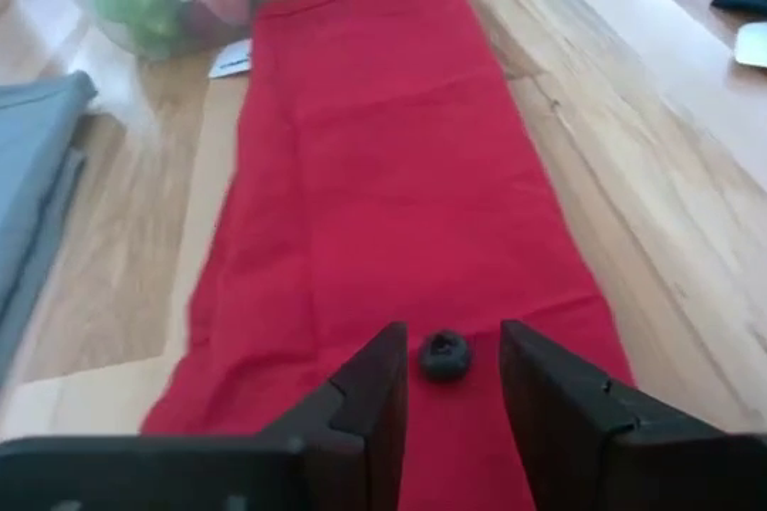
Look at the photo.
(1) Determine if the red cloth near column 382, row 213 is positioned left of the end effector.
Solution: yes
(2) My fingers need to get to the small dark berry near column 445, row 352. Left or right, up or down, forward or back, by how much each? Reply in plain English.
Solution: The TCP reaches the small dark berry near column 445, row 352 after a tool-frame translation of 0.0 in left, 0.6 in down and 0.6 in forward.
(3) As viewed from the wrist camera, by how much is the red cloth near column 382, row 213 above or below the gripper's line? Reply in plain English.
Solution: In the gripper's frame, the red cloth near column 382, row 213 sits relative to its pointing line, up or down, at 0.5 in up.
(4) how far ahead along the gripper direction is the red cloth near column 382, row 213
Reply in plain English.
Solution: The gripper's remaining advance to be level with the red cloth near column 382, row 213 is 2.6 in.
